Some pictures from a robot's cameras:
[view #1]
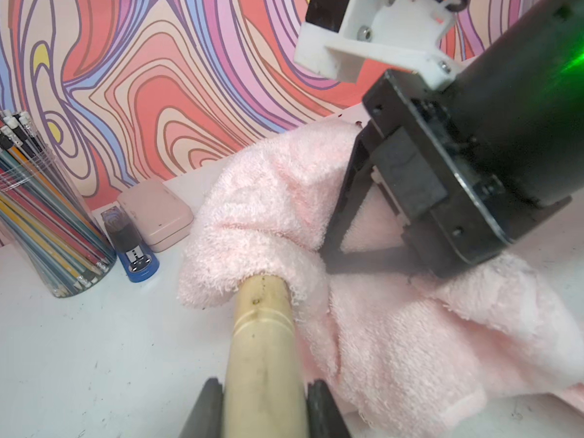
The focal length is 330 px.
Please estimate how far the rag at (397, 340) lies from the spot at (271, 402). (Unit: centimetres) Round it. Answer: 9
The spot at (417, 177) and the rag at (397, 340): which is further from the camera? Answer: rag at (397, 340)
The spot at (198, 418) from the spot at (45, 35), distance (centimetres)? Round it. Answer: 60
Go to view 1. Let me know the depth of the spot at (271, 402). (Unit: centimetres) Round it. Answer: 8
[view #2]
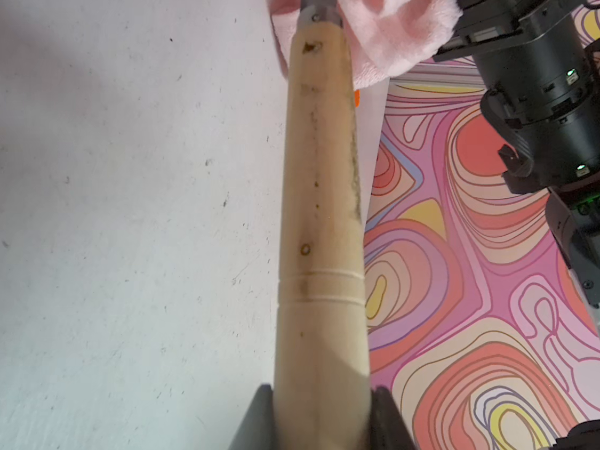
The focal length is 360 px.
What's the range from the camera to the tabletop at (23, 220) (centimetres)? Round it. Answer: 11
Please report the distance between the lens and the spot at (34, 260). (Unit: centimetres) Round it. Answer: 12
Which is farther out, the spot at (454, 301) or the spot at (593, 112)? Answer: spot at (454, 301)
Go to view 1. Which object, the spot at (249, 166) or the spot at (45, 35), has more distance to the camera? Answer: spot at (45, 35)
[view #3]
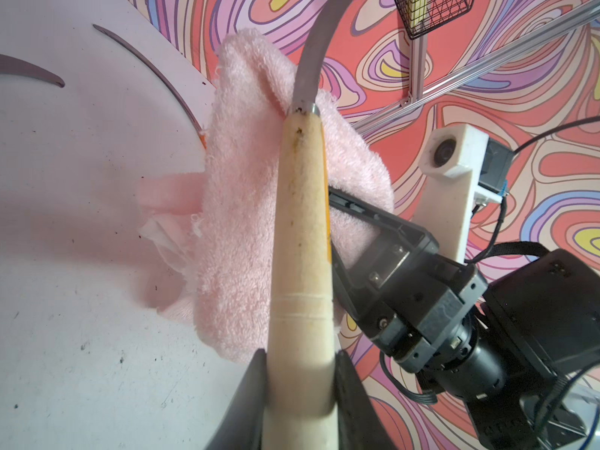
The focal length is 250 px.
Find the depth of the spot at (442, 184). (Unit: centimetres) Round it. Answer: 18
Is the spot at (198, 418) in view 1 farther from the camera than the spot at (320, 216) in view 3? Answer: no
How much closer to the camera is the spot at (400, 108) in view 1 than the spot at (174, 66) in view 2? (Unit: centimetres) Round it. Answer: 4
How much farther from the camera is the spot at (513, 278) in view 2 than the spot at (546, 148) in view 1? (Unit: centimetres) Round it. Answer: 62
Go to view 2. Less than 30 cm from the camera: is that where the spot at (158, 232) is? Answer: yes
